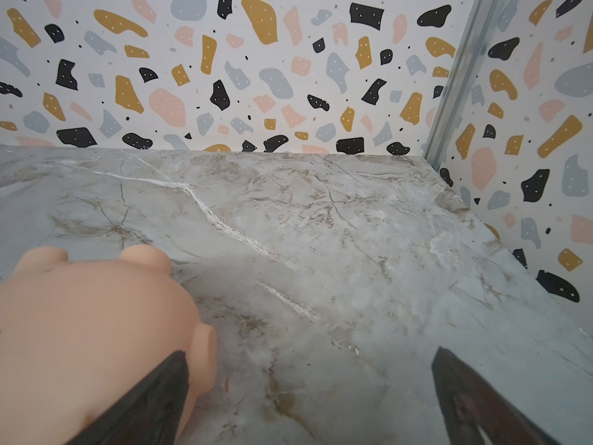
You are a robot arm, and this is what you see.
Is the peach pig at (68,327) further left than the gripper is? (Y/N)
Y
